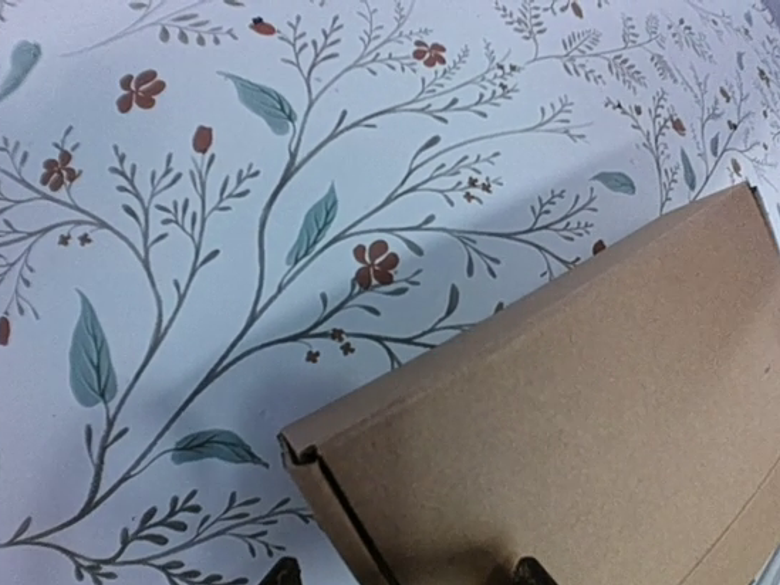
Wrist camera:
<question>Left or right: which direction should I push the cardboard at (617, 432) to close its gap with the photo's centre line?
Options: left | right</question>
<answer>left</answer>
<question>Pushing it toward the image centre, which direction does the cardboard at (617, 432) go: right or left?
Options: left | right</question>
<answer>left</answer>
